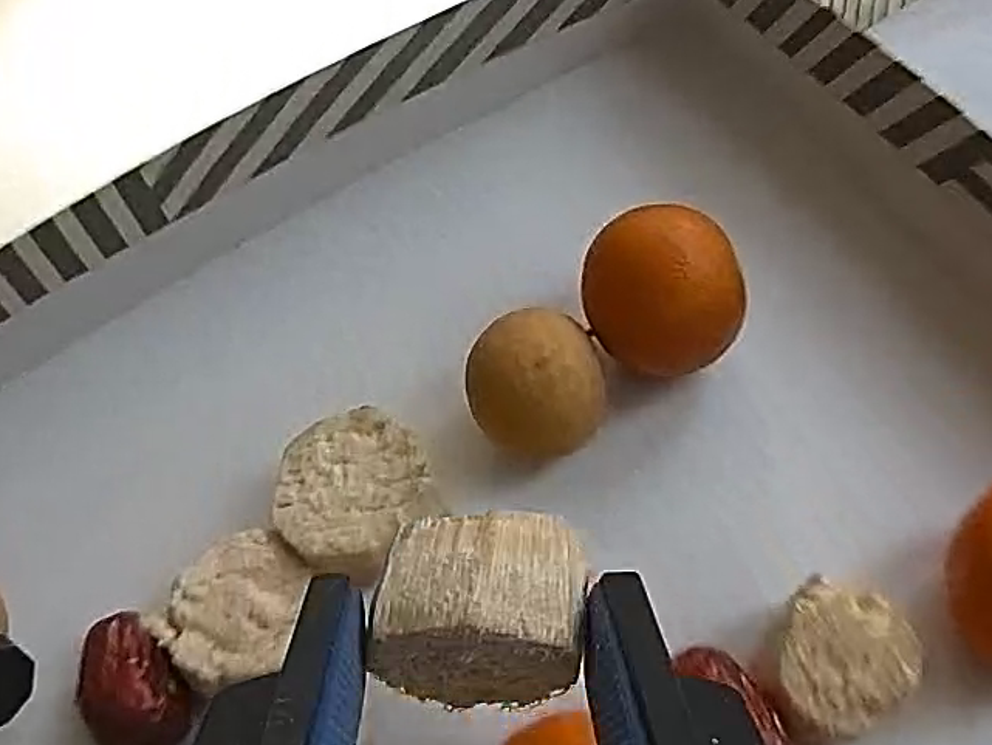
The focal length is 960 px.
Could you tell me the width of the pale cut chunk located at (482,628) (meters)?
0.027 metres.
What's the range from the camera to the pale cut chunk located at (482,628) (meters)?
0.110 metres.
